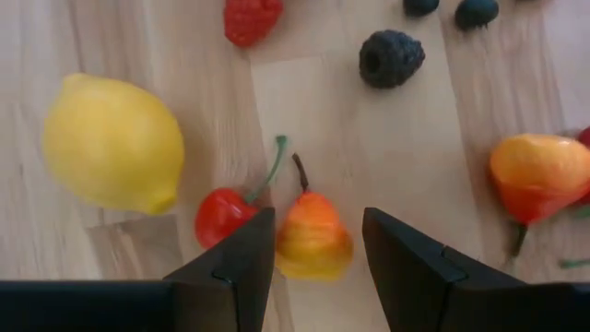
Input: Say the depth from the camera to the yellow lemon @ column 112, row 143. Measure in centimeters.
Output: 9.4 cm
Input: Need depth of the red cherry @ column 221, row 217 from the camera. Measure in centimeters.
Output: 11.2 cm
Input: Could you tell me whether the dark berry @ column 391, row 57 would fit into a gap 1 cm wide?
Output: no
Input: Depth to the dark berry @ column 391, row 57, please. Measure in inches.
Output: 4.5 in
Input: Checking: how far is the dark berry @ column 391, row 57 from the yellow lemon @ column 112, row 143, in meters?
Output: 0.102 m
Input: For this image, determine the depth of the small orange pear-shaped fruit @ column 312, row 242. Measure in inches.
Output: 4.1 in
